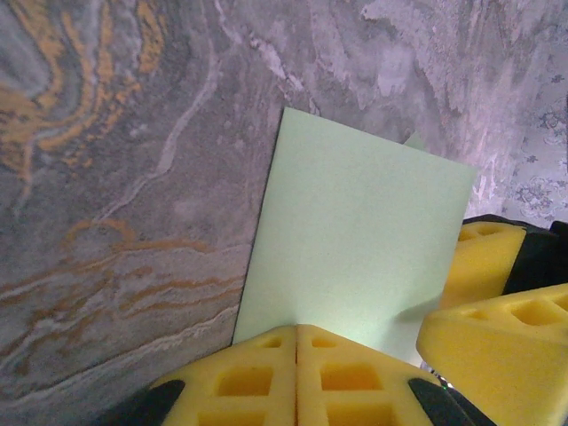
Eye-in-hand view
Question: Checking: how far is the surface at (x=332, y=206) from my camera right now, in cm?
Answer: 8.6 cm.

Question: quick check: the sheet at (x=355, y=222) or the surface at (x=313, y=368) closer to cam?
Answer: That's the surface at (x=313, y=368).

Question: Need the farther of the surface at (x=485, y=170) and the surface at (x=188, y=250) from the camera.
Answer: The surface at (x=485, y=170), by depth.

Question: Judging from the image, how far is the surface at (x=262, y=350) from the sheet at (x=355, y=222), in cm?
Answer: That's roughly 4.0 cm.

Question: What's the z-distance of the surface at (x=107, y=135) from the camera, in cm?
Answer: 4.5 cm.

